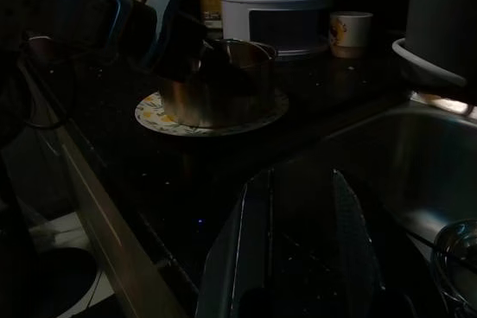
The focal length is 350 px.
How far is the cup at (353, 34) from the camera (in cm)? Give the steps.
Actual size ≈ 7.5 cm
Opposite edges: (329, 33), (367, 35)
Size in the image = √((367 - 329)² + (35 - 33)²) = 38 px
Depth = focal length × actual size / size in the image = 350 × 7.5 / 38 = 69.1 cm
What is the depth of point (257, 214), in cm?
8.3
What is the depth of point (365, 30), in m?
0.680
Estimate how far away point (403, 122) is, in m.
0.533
